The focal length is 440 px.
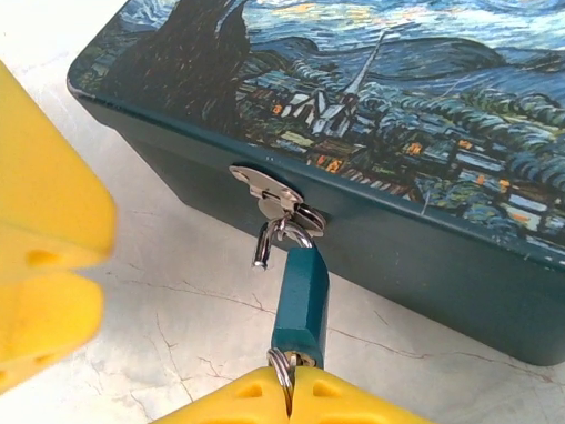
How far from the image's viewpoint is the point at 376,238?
0.356ft

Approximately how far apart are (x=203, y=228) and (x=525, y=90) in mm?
136

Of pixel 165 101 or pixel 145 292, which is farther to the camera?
pixel 145 292

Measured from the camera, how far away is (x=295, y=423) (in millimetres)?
67

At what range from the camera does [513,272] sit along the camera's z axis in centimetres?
8.4

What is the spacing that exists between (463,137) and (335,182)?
0.028 meters

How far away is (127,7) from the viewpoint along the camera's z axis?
0.155 meters

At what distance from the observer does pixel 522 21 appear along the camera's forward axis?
10.2 cm

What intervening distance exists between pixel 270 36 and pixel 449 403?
0.403ft

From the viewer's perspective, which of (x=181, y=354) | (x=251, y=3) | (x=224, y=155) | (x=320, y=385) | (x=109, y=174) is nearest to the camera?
(x=320, y=385)

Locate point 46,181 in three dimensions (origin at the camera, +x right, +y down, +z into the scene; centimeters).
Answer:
(-4.0, -0.5, 7.3)

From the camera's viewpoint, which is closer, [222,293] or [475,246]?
[475,246]

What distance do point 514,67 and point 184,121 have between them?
80mm

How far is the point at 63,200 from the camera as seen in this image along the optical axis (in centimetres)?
7.6

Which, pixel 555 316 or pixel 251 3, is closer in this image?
pixel 555 316

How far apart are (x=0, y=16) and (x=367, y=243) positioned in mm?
386

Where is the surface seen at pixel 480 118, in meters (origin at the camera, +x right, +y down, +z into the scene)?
(0.042, -0.020, 0.092)

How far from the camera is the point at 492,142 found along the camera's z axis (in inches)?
3.50

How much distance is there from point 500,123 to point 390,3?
0.160 feet

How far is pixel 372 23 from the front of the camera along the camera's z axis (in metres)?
0.116

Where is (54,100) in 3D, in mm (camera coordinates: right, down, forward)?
(-143, -70, 275)

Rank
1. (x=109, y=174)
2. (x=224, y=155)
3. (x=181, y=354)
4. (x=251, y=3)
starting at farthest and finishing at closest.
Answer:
(x=109, y=174) > (x=181, y=354) > (x=251, y=3) > (x=224, y=155)

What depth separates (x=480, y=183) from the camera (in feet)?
0.280
